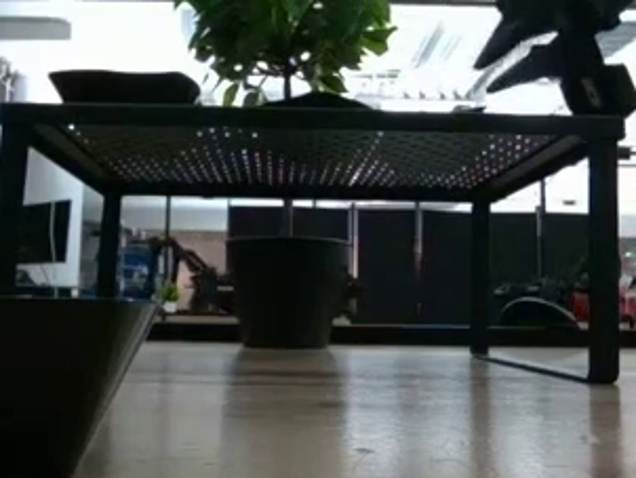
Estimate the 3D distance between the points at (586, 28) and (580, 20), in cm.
0.8
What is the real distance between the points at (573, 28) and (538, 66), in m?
0.066
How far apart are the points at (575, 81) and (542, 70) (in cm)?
8.3
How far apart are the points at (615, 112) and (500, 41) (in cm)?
11.5
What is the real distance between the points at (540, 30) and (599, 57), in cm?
7.1
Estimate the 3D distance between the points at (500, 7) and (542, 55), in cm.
9.0
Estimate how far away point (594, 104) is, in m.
0.563
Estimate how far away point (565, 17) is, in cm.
52.8
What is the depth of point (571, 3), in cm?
51.6
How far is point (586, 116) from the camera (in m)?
0.574
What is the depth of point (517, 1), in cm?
52.5
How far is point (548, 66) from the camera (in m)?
0.514
